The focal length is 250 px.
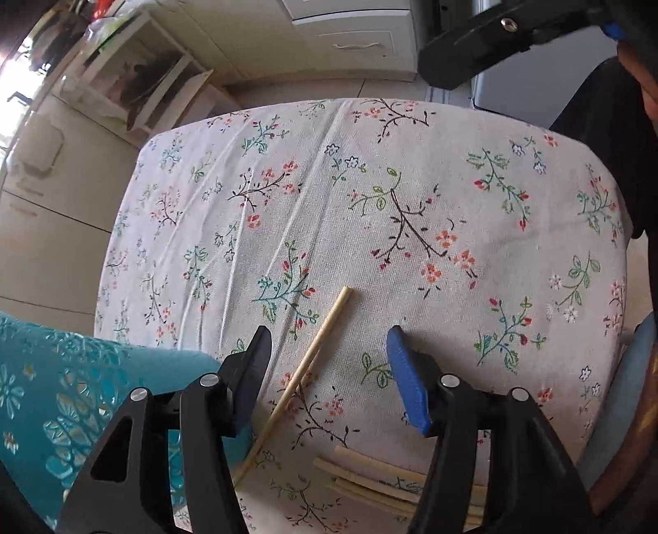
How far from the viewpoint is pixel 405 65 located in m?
0.541

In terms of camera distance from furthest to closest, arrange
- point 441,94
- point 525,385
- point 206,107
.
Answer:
1. point 206,107
2. point 441,94
3. point 525,385

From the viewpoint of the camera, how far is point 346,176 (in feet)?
0.497

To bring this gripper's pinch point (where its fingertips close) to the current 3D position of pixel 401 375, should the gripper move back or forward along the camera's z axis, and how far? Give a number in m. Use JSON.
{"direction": "back", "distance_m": 0.036}

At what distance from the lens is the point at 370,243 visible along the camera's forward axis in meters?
0.138

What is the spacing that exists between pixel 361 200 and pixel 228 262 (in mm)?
99

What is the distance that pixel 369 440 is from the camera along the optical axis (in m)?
0.117

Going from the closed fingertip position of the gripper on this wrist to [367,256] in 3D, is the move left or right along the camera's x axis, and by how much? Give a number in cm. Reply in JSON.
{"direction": "right", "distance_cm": 2.2}

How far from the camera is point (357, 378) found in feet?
0.418

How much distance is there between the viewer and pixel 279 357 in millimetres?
144

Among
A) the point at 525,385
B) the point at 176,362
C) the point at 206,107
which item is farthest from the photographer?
the point at 206,107

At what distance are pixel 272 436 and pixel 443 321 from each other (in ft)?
0.415

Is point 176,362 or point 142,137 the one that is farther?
point 142,137

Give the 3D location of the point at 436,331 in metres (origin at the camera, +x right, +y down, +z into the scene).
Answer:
(0.056, 0.033, 0.118)

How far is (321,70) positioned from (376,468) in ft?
3.154

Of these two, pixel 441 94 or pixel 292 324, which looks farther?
pixel 441 94

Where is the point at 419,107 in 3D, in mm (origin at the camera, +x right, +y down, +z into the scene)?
(64, -111, 141)

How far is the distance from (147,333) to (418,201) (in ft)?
0.815

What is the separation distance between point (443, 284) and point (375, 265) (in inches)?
1.51

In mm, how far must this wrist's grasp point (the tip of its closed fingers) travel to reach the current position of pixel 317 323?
12

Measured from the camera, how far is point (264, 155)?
0.578 ft

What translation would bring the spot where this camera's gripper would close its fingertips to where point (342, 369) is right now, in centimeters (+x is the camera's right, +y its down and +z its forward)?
(0.8, 2.1, 0.1)

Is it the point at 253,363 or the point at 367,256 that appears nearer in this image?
the point at 253,363

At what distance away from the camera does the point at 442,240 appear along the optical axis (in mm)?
126

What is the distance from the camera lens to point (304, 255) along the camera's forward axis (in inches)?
5.94

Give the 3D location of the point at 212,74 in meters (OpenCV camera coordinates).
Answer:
(-0.378, -0.635, 0.586)

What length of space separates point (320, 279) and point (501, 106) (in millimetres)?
628
